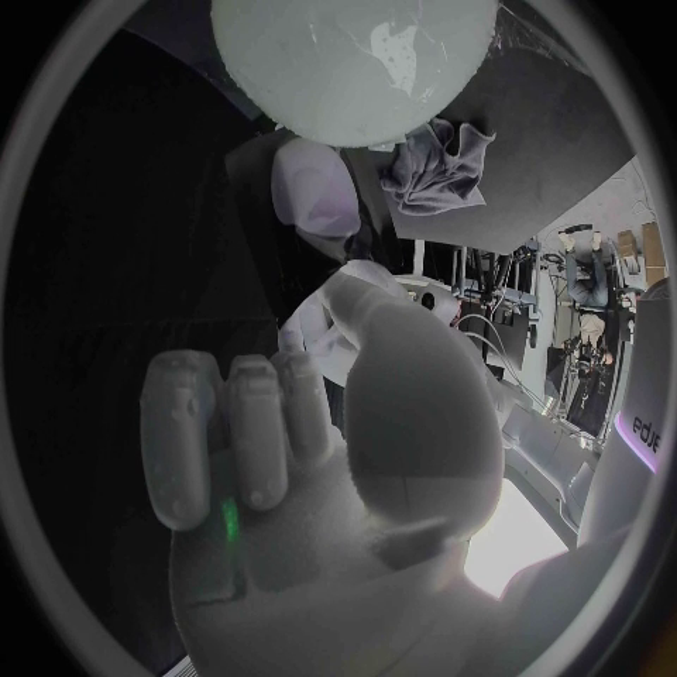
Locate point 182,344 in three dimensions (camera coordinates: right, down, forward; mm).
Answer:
(-444, 16, 452)

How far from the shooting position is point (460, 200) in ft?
1.035

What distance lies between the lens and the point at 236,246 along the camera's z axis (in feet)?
1.886

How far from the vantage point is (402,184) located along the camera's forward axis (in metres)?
0.317

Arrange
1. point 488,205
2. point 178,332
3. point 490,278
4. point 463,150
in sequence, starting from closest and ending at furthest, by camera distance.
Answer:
point 463,150, point 488,205, point 178,332, point 490,278

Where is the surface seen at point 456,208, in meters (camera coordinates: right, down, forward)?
(0.291, -0.249, 0.358)

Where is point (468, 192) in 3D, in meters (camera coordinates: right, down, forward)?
(0.256, -0.221, 0.266)

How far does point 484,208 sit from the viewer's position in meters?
0.316

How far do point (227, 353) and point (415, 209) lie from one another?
2.260ft

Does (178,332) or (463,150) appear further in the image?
(178,332)

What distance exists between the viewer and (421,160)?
0.857 feet

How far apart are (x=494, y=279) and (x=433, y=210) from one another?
466mm

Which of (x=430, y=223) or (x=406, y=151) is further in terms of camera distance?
(x=430, y=223)

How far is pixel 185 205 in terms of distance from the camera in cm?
36.9

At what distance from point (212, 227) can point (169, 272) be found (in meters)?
0.171

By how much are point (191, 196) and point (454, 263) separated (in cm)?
180.9

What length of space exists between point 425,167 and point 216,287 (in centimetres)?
61.8

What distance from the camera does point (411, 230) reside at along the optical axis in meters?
0.536

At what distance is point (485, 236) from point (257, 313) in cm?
83.6

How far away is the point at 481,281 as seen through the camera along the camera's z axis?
24.62 inches

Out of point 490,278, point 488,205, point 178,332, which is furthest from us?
point 490,278

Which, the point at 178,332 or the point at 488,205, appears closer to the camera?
the point at 488,205

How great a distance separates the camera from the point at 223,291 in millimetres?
565
